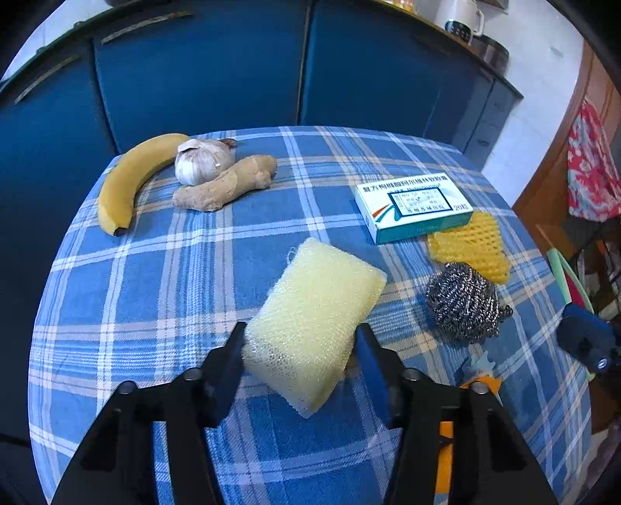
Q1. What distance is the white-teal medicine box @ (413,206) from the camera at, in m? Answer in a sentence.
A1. In this image, the depth of the white-teal medicine box @ (413,206) is roughly 0.162m.

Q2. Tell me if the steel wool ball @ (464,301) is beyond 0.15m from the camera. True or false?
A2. False

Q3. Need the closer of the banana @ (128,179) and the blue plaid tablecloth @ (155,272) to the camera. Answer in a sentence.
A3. For the banana @ (128,179) versus the blue plaid tablecloth @ (155,272), closer to the camera is the blue plaid tablecloth.

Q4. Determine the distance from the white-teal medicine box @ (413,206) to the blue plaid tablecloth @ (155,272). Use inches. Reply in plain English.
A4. Straight-line distance, the white-teal medicine box @ (413,206) to the blue plaid tablecloth @ (155,272): 7.5in.

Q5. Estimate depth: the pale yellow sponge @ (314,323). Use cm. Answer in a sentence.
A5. The camera is separated from the pale yellow sponge @ (314,323) by 10.7cm.

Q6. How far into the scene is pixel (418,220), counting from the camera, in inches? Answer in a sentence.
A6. Relative to the camera, pixel (418,220) sits at a depth of 6.1in.

